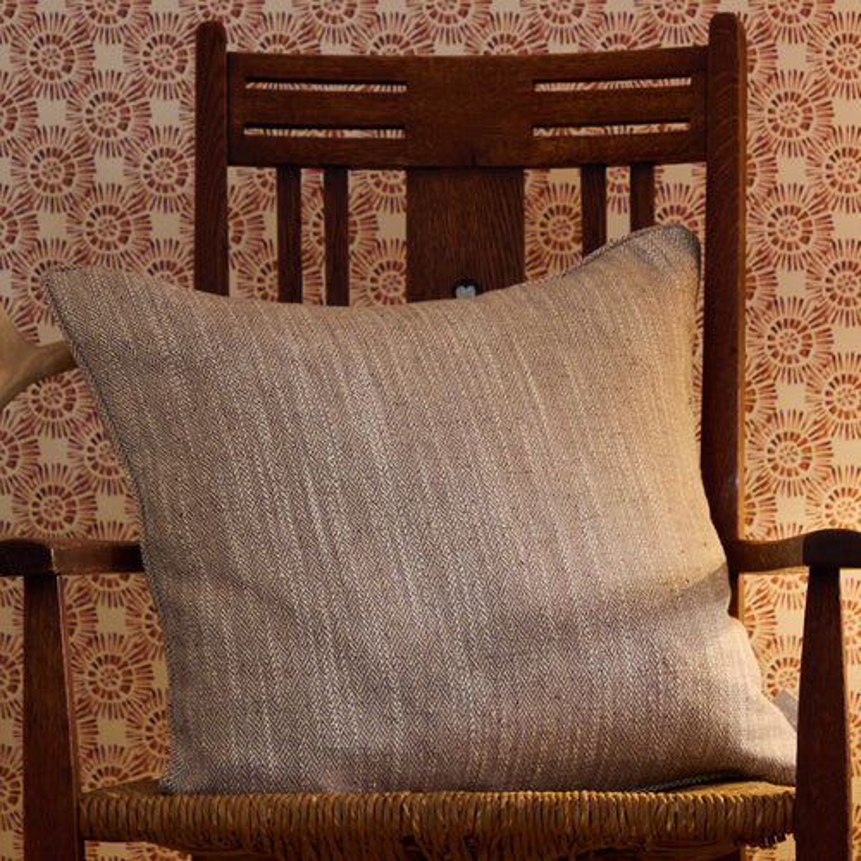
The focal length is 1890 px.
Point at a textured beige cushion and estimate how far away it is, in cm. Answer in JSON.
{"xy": [429, 532], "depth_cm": 136.5}
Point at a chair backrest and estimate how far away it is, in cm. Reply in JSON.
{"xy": [484, 169], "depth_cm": 173.7}
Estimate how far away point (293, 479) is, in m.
1.376
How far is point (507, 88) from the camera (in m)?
1.725
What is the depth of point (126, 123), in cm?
191.2
